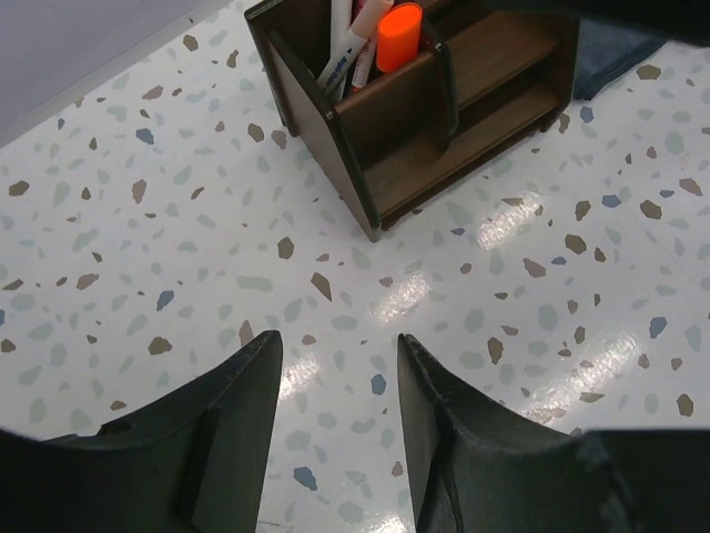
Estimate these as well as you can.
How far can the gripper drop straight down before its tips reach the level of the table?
approximately 20.2 cm

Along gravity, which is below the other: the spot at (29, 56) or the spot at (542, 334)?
the spot at (542, 334)

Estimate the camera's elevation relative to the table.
approximately 35.2 cm

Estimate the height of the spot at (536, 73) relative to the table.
approximately 5.0 cm

